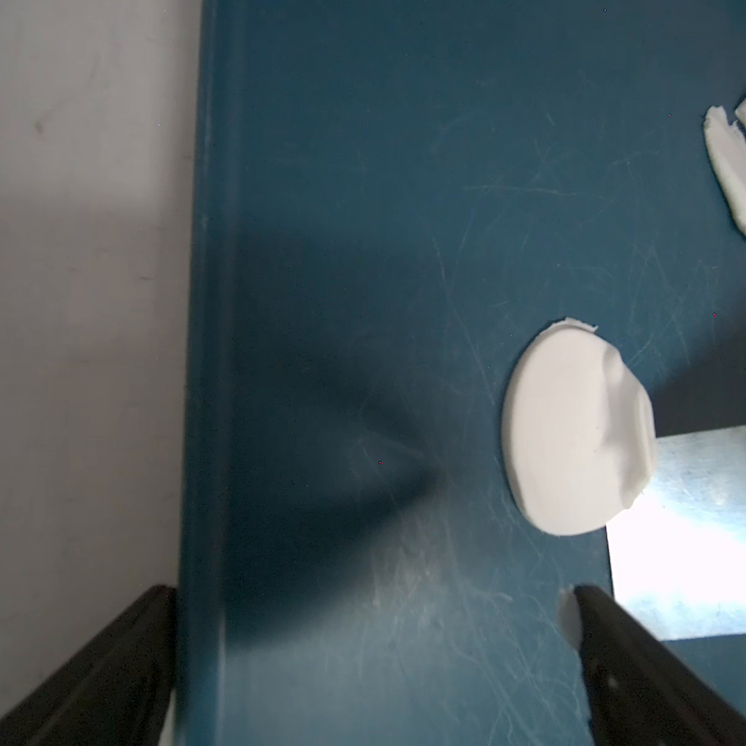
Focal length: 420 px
Q1. Give the sideways, vertical and forward/back distances from the fingertips to the dark blue rectangular board seen at (x=455, y=182). (in centimetres)
A1. right: 2.2, up: 7.7 and forward: 6.7

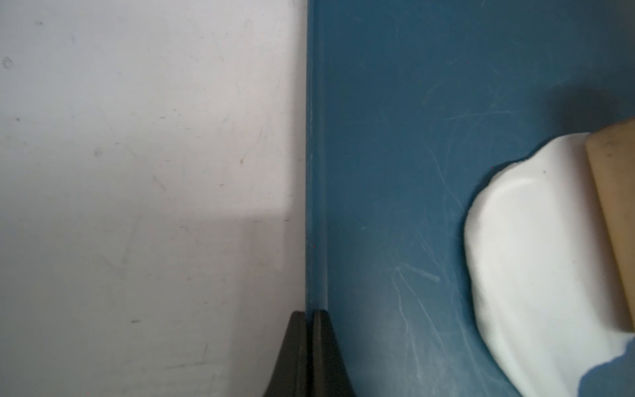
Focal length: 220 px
Q2. Give the sideways, vertical and forward/back distances from the fingertips to the blue board seen at (x=444, y=86). (in centimetres)
A2. right: 6.6, up: 8.3 and forward: 6.1

